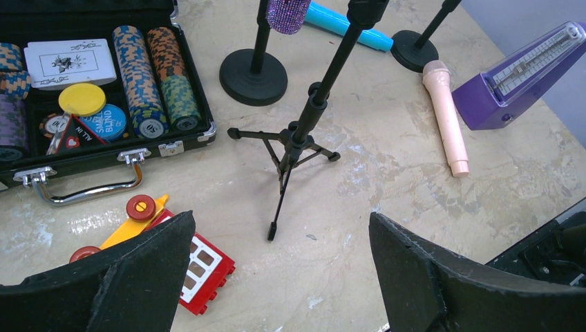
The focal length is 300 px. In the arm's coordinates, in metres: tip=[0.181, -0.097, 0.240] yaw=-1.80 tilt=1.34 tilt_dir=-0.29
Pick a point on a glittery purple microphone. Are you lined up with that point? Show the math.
Glittery purple microphone: at (289, 19)
Spot straight below the gripper: (240, 280)
Offset right in the picture ≈ 0.011 m
Offset up in the picture ≈ 0.211 m
Picture right, in the arm's axes = (cos(yaw), sin(yaw)) = (cos(-1.80), sin(-1.80)) = (-0.227, -0.974)
Picture up, in the arm's axes = (-sin(yaw), cos(yaw)) = (0.974, -0.227)
Move = offset right * picture right + offset up * picture up = 0.011 * (-0.227, -0.974) + 0.211 * (0.974, -0.227) = (0.203, -0.059) m
Target = tip + move = (0.181, -0.097) + (0.203, -0.059) = (0.384, -0.156) m
Length of the move = sqrt(0.203^2 + (-0.059)^2) = 0.211 m
Lined up (within 0.02 m)? 0.211 >= 0.02, so no
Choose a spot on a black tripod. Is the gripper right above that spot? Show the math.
Black tripod: at (300, 137)
Spot straight below the gripper: (240, 280)
Offset right in the picture ≈ 0.044 m
Offset up in the picture ≈ 0.134 m
Picture right, in the arm's axes = (cos(yaw), sin(yaw)) = (cos(-1.80), sin(-1.80)) = (-0.227, -0.974)
Picture up, in the arm's axes = (-sin(yaw), cos(yaw)) = (0.974, -0.227)
Move = offset right * picture right + offset up * picture up = 0.044 * (-0.227, -0.974) + 0.134 * (0.974, -0.227) = (0.121, -0.073) m
Target = tip + move = (0.181, -0.097) + (0.121, -0.073) = (0.302, -0.170) m
Length of the move = sqrt(0.121^2 + (-0.073)^2) = 0.141 m
Lined up (within 0.02 m)? 0.141 >= 0.02, so no
